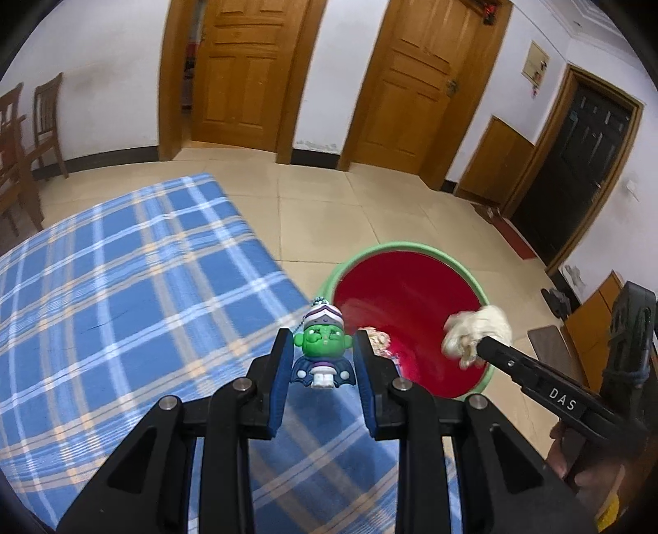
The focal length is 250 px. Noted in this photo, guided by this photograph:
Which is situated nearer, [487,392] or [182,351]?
[182,351]

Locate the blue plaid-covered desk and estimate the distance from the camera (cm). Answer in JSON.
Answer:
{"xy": [123, 295], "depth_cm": 18.1}

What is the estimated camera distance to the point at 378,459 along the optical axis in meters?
0.142

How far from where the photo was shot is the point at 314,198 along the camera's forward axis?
1.427 m

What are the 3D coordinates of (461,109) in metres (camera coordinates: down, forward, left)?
(-1.335, 1.542, -1.108)

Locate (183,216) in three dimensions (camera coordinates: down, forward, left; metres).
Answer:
(-0.068, 0.271, 0.176)

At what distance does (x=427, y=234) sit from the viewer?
1465 millimetres

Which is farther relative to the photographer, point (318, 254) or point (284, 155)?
point (284, 155)

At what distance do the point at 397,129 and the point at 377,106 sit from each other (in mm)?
278

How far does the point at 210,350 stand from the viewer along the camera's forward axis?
0.573 feet

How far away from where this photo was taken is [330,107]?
4.659 ft

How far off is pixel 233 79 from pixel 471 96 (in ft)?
6.025

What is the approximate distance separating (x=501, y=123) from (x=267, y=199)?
6.718 feet

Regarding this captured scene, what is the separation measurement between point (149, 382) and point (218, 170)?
1600 millimetres

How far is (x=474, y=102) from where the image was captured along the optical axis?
4.629 feet

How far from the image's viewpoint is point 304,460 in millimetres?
135

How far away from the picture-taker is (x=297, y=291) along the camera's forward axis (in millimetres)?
234

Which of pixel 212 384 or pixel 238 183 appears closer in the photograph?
pixel 212 384

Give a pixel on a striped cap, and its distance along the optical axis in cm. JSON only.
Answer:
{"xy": [323, 315], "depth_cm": 12.3}
